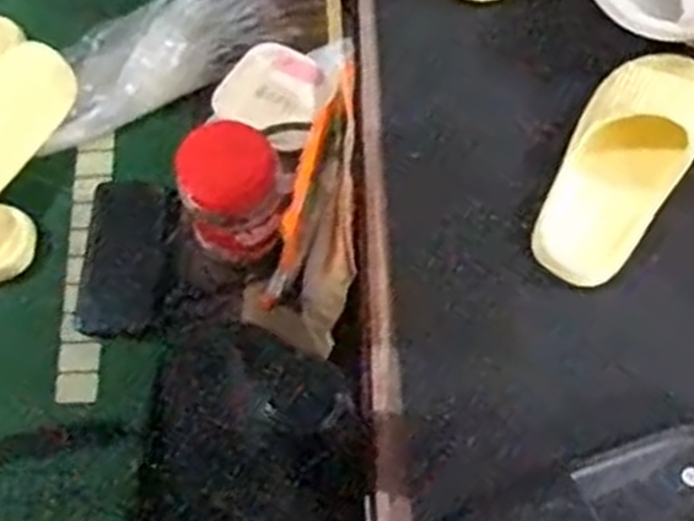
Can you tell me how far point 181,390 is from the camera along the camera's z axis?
871mm

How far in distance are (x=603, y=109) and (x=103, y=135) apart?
1.637 ft

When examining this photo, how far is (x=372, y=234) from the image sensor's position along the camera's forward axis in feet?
2.759

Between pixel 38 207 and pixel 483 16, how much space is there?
0.481 meters

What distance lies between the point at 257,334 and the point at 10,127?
32.8 centimetres

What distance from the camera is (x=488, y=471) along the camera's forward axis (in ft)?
2.347

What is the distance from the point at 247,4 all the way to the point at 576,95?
0.387 meters

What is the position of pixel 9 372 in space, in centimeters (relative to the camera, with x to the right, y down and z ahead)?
(-31.5, 10.6, 89.5)

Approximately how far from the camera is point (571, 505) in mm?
692

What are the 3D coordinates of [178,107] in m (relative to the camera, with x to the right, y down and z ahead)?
(-0.176, -0.160, 1.012)

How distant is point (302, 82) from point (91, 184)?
24.1cm

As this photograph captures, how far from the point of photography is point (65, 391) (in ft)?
2.902

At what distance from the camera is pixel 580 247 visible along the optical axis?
0.810 metres

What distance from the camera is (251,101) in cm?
97.9

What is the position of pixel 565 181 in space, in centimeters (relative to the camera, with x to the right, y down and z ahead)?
(19.1, -6.8, 83.1)

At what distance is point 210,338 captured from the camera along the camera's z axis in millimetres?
885

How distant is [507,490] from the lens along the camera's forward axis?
2.317 feet

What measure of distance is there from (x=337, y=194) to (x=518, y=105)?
0.205 meters
